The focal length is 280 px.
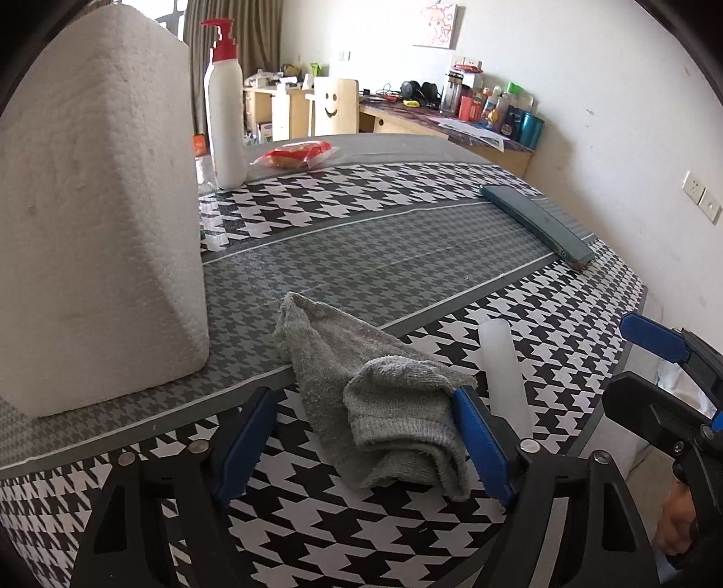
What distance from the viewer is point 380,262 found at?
0.20 metres

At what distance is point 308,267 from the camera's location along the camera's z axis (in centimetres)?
18.4

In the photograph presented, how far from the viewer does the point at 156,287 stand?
0.08 metres

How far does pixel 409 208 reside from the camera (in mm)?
255

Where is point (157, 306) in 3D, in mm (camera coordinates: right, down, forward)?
(-78, -3, 84)

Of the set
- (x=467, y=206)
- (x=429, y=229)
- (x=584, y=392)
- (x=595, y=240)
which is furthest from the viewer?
(x=595, y=240)

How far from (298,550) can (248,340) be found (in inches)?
4.26

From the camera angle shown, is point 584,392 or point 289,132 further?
point 289,132

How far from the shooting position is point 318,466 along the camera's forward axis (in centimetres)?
10.6

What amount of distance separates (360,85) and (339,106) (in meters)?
1.00

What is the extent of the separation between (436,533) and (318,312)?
12.3 centimetres

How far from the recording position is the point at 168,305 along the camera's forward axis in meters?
0.09

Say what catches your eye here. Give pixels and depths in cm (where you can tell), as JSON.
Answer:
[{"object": "red packet", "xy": [293, 154], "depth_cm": 28.5}, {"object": "white pump bottle", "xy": [224, 117], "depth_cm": 19.3}, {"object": "white foam roll", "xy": [501, 371], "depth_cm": 13.7}, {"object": "crumpled grey cloth", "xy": [379, 398], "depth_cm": 10.7}, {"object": "big white foam block", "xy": [99, 226]}]

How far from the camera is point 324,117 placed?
98.1 centimetres

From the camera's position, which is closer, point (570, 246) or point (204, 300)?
point (204, 300)

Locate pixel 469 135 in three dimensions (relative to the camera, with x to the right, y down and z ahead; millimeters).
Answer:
(301, -509, 630)

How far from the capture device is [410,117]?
687 mm

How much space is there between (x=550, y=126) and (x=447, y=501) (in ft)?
4.09
